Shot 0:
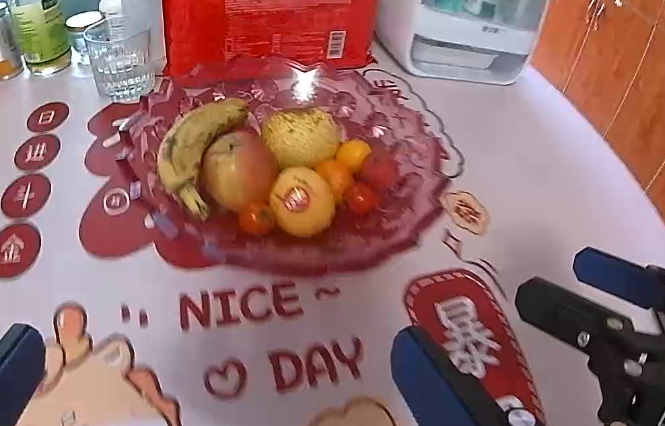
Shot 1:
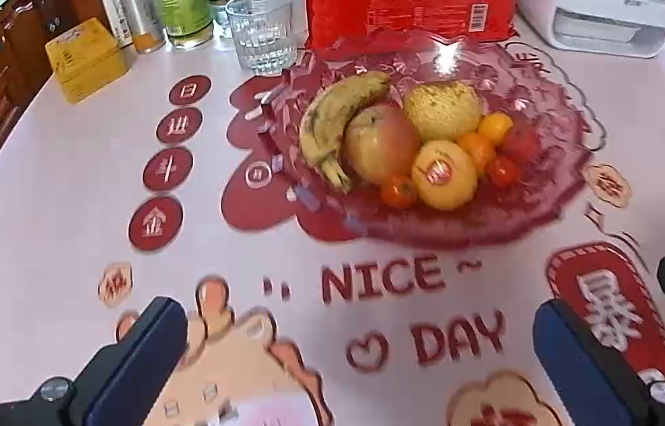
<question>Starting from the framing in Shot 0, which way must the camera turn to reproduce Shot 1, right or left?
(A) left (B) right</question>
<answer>A</answer>
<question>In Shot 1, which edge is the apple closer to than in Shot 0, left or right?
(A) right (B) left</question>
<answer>A</answer>
